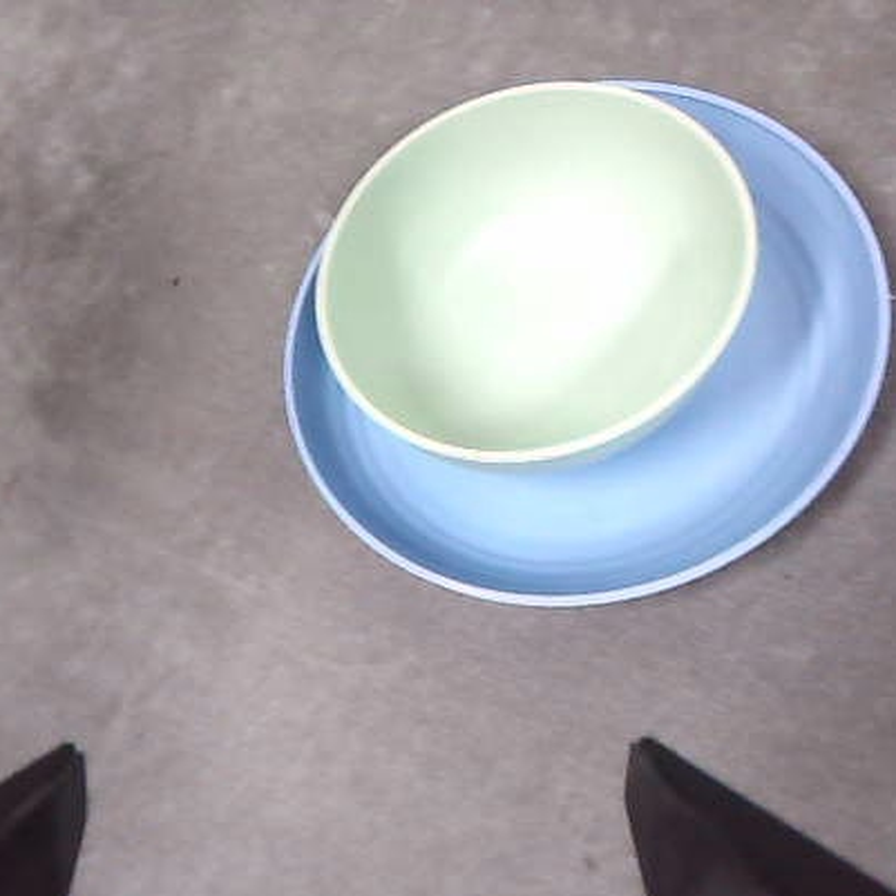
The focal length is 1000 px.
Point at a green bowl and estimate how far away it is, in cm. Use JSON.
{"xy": [539, 267], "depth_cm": 38.4}
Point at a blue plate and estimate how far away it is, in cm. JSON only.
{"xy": [633, 523], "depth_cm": 33.8}
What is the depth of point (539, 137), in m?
0.357
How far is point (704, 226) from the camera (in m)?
0.333
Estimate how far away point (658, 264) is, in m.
0.365
